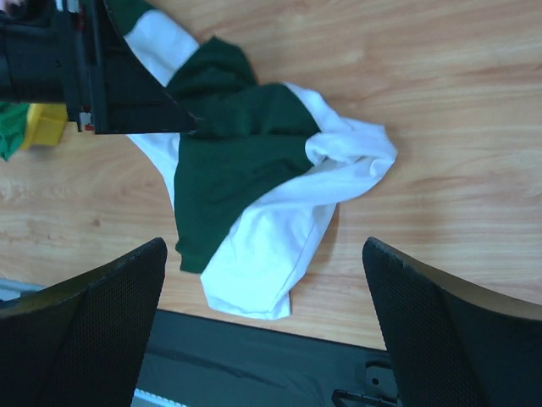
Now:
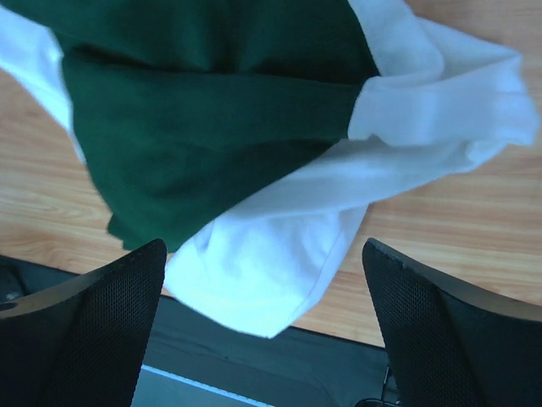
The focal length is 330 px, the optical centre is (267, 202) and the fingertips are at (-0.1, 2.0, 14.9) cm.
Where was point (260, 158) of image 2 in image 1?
[268, 177]
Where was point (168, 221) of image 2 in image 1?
[218, 217]
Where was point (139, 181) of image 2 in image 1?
[208, 198]
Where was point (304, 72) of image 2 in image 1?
[286, 132]
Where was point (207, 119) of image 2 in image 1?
[244, 154]
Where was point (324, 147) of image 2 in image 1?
[301, 171]
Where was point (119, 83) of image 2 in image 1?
[209, 145]
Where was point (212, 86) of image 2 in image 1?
[248, 139]
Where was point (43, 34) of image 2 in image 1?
[175, 133]
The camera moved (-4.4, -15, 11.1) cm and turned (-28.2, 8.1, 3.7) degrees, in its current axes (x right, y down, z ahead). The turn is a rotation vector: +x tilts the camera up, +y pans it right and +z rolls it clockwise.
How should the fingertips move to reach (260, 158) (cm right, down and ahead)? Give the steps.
Same point in image 1: (268, 177)
Lens distortion: small
Corrected for the turn = (268, 177) rotated by (28.2, -8.1, -3.7) degrees = (208, -8)
Parallax in y = -8 − 158 = -166 px
Pixels from centre = -8 − 202 = -210 px
Depth = (focal length × move down − pixels from centre × move ahead) ÷ parallax = (330 × (-15) − (-210) × 11.1) ÷ (-166) = (-4950 − (-2331)) ÷ (-166) = -2619 ÷ (-166) = 15.8 cm
Right of the camera = (x − centre x) × depth ÷ focal length = (260 − 267) × 15.8 ÷ 330 = -0.3 cm
Down from the camera = (y − centre y) × depth ÷ focal length = (158 − 202) × 15.8 ÷ 330 = -2.1 cm
From the fingertips = (right, down, depth) − fingertips = (-0.3, -2.1, 15.8) − (-0.1, 2.0, 14.9) = (-0.2, -4.1, 0.9) cm
Would the fingertips close on that exact spot? no
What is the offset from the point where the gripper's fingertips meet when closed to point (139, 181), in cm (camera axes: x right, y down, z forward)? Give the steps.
Same point in image 1: (208, 198)
Lens distortion: small
Corrected for the turn = (208, 198) rotated by (28.2, -8.1, -3.7) degrees = (139, 22)
Parallax in y = 22 − 181 = -159 px
Pixels from centre = 22 − 202 = -180 px
Depth = (focal length × move down − pixels from centre × move ahead) ÷ parallax = (330 × (-15) − (-180) × 11.1) ÷ (-159) = (-4950 − (-1998)) ÷ (-159) = -2952 ÷ (-159) = 18.6 cm
Right of the camera = (x − centre x) × depth ÷ focal length = (139 − 267) × 18.6 ÷ 330 = -7.2 cm
Down from the camera = (y − centre y) × depth ÷ focal length = (181 − 202) × 18.6 ÷ 330 = -1.2 cm
From the fingertips = (right, down, depth) − fingertips = (-7.2, -1.2, 18.6) − (-0.1, 2.0, 14.9) = (-7.1, -3.2, 3.7) cm
Would the fingertips close on that exact spot? no
